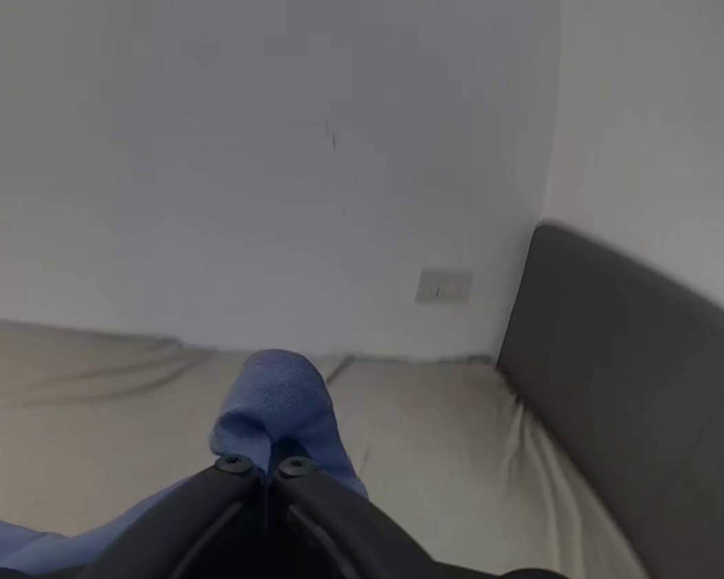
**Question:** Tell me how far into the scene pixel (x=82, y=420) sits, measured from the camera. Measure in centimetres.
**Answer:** around 70 centimetres

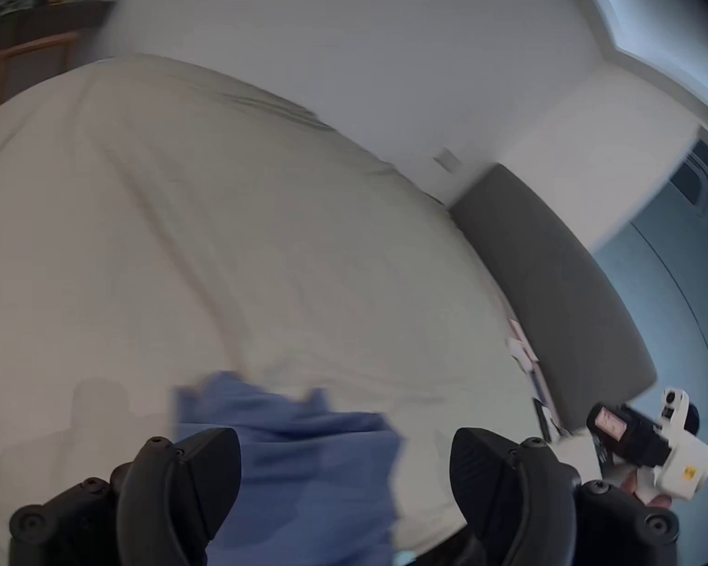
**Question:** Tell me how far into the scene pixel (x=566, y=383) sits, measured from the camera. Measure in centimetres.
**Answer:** around 84 centimetres

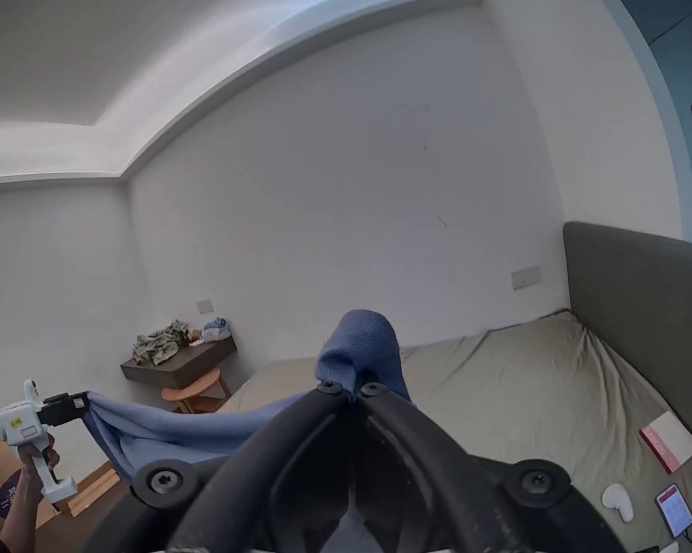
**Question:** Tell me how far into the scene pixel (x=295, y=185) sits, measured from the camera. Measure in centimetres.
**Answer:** around 150 centimetres

